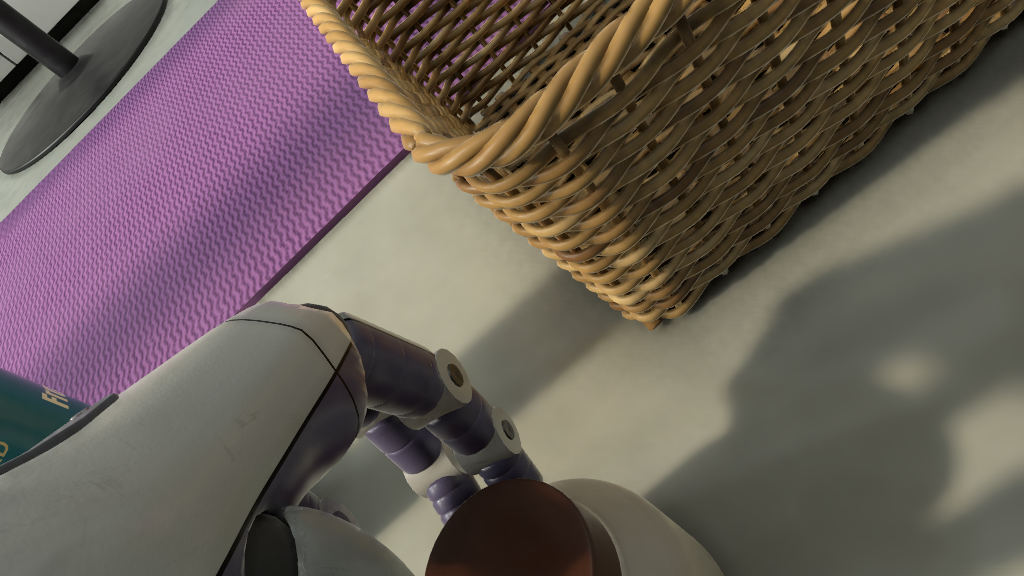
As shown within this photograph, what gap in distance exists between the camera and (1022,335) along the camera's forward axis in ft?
0.694

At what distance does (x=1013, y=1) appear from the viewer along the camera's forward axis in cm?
25.2

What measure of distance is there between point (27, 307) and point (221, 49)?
0.337 m

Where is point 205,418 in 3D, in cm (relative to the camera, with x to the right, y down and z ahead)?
(-4.1, 1.8, 9.6)

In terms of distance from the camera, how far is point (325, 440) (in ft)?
0.377

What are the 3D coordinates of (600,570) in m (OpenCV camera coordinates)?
(0.021, 0.066, 0.164)

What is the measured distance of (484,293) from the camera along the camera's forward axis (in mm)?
352

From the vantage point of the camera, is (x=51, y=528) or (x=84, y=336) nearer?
(x=51, y=528)

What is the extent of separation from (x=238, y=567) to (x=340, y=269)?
361 millimetres

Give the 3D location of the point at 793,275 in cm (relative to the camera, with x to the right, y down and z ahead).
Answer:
(10.5, -0.5, 26.4)

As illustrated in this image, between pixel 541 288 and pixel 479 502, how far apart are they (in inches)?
6.15

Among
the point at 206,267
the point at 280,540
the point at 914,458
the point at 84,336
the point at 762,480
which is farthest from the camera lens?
the point at 84,336

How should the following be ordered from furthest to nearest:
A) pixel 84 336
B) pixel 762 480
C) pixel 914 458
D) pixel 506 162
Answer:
pixel 84 336 → pixel 762 480 → pixel 914 458 → pixel 506 162

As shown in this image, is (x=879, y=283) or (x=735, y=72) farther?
(x=879, y=283)

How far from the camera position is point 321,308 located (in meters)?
0.142

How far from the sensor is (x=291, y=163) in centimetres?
53.7

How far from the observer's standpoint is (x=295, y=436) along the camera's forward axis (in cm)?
10.6

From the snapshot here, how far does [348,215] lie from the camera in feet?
1.519

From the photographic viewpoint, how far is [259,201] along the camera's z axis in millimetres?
534

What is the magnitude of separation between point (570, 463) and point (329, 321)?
6.42 inches

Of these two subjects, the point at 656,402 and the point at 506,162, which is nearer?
the point at 506,162

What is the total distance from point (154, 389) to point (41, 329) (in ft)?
2.174

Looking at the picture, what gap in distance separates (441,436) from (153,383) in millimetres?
89
